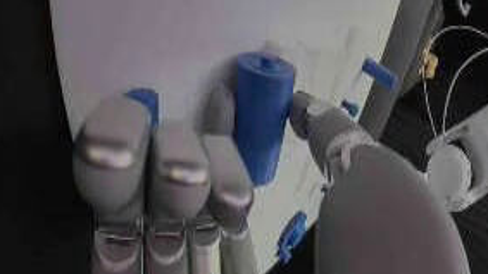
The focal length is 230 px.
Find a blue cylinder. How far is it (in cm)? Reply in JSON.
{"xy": [264, 92], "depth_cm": 11.6}
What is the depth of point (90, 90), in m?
0.077
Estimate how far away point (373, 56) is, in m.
0.283
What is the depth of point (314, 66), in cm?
18.5
